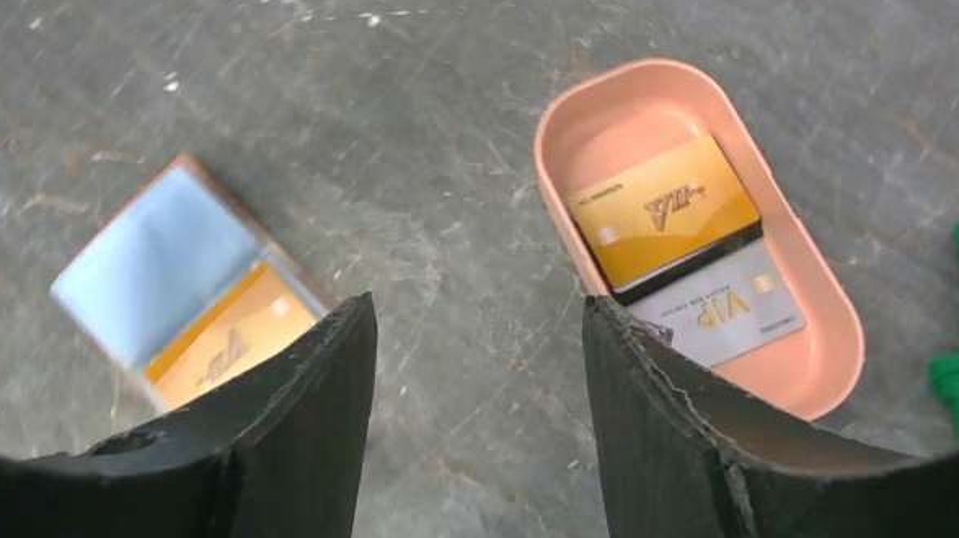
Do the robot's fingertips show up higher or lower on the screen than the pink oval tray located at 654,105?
The robot's fingertips are lower in the photo.
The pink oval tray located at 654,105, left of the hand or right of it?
The pink oval tray located at 654,105? right.
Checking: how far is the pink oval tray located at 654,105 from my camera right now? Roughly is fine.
Approximately 39 cm.
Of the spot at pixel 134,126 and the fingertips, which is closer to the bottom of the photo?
The fingertips are closer to the bottom edge than the spot at pixel 134,126.
